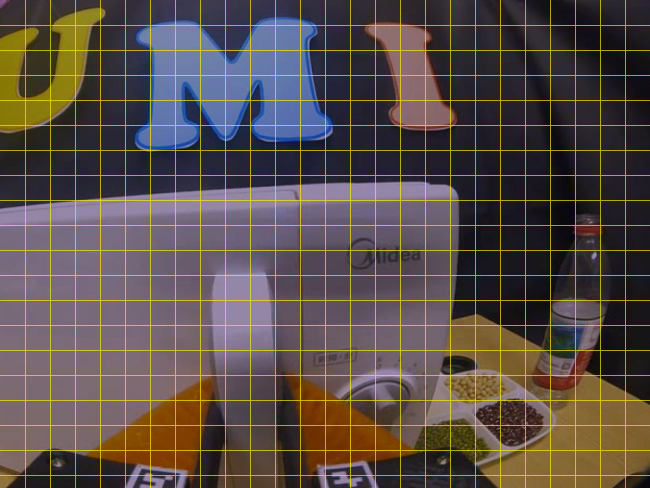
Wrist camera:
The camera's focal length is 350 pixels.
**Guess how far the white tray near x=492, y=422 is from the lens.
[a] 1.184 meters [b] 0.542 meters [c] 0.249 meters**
[c] 0.249 meters

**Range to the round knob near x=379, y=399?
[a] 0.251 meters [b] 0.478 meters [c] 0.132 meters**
[c] 0.132 meters

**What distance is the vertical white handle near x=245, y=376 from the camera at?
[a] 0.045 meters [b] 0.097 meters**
[b] 0.097 meters

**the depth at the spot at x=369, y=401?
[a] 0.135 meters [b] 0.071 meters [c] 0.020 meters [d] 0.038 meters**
[a] 0.135 meters

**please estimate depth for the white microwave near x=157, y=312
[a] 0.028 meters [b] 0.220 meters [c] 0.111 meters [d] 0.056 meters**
[c] 0.111 meters

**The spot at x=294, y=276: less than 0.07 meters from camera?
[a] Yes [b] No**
[b] No

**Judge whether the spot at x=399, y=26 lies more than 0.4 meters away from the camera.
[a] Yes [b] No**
[a] Yes

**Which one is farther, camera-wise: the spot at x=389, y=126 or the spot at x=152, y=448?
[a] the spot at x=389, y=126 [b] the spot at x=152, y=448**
[a] the spot at x=389, y=126

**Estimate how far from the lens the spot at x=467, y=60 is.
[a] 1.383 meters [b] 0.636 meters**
[b] 0.636 meters

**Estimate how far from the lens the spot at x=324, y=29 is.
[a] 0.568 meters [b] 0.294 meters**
[a] 0.568 meters

